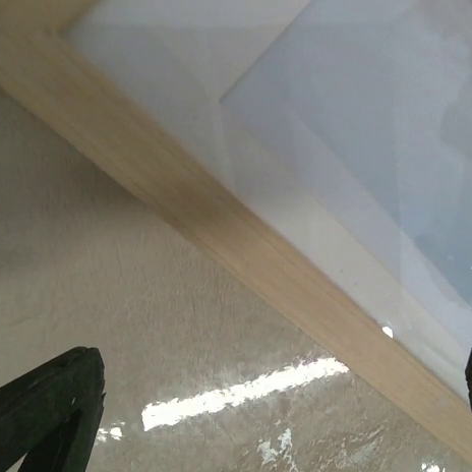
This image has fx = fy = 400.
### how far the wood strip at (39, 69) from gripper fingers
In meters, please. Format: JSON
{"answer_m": 0.115}

